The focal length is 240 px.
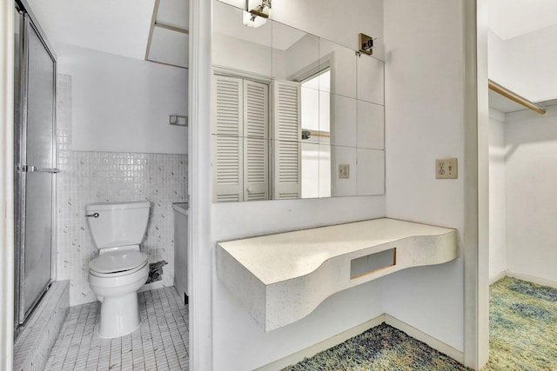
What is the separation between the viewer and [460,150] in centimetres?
135

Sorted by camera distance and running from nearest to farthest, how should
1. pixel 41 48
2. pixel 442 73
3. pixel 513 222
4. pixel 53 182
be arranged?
pixel 442 73 → pixel 41 48 → pixel 53 182 → pixel 513 222

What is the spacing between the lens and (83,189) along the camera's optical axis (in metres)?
2.14

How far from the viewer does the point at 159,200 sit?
2.45 m

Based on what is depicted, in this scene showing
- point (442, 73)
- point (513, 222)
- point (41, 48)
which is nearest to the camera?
point (442, 73)

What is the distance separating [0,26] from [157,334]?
1844mm

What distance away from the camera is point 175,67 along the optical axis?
2.54 m

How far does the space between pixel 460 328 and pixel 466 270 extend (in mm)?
332

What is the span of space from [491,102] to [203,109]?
7.72 ft

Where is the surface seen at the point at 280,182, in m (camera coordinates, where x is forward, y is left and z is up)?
(1.36, -0.01, 0.01)

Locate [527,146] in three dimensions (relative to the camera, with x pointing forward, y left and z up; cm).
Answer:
(228, -234, 37)

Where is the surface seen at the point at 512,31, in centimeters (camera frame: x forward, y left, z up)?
(218, -209, 138)

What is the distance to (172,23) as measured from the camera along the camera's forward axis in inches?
73.9

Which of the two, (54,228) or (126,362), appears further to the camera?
(54,228)

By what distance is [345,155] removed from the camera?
63.8 inches

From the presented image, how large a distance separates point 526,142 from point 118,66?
389 cm

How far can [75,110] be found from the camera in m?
2.11

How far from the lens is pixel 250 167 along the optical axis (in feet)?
4.14

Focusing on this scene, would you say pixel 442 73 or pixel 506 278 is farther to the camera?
pixel 506 278

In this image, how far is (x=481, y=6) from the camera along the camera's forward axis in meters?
1.31

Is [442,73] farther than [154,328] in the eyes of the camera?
No

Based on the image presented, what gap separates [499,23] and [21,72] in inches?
136

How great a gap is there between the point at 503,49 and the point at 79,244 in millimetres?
4198
